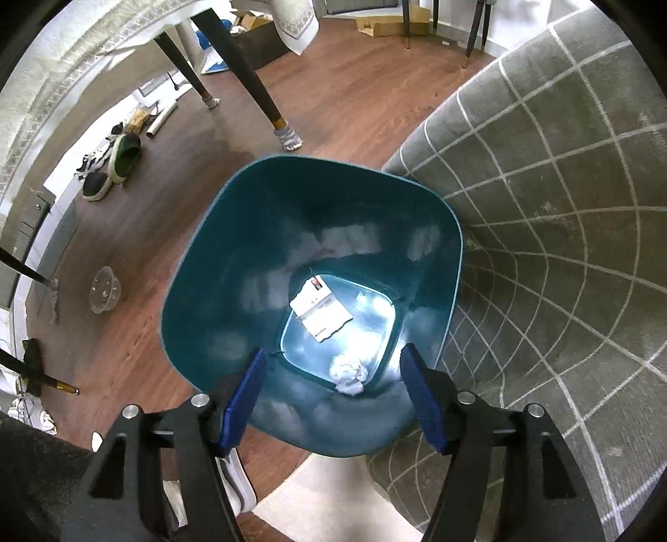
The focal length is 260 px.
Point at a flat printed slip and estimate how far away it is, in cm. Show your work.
Pixel: (321, 308)
Opposite edges: (301, 289), (336, 331)
Apparent size = √((336 - 301)² + (331 - 289)²) = 55 px
True size ≈ 9.8 cm
Depth = focal length · true size / apparent size = 260 · 9.8 / 55 = 46.3 cm
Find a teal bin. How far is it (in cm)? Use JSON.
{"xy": [234, 258], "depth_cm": 28.1}
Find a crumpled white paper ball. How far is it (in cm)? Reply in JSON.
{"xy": [349, 375], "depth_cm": 39.6}
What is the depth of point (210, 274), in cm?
24.7
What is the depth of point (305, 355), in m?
0.42
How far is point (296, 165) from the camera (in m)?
0.23
